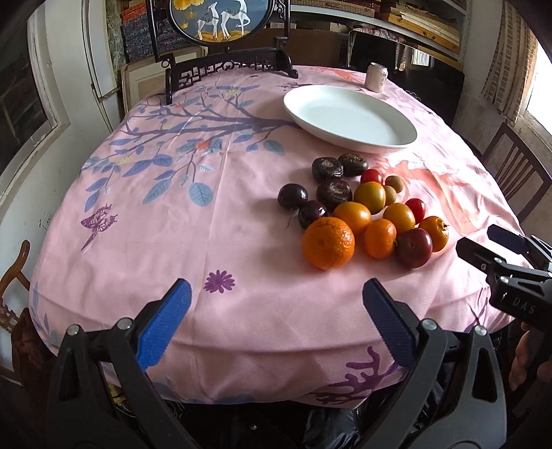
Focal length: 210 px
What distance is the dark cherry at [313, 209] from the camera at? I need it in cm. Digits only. 20.2
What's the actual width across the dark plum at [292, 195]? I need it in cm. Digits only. 3.1
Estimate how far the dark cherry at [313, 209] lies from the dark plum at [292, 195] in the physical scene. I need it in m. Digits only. 0.027
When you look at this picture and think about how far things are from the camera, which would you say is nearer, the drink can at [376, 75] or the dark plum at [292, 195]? dark plum
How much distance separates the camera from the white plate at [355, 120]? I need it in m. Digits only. 0.358
